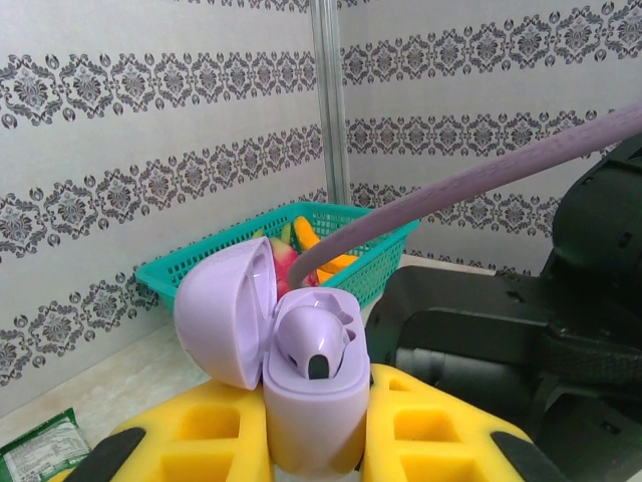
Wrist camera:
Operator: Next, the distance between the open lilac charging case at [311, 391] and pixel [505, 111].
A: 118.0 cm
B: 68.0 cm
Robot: B
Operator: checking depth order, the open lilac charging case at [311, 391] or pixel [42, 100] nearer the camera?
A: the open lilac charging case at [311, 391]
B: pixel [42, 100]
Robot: A
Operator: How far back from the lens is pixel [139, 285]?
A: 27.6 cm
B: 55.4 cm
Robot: B
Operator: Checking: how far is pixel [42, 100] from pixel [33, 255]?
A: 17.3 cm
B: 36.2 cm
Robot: A
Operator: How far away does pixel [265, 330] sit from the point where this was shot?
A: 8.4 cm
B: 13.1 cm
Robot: A
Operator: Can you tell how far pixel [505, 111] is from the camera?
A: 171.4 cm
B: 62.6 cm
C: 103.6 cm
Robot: B
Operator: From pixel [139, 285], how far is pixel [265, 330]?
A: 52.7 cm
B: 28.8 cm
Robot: A
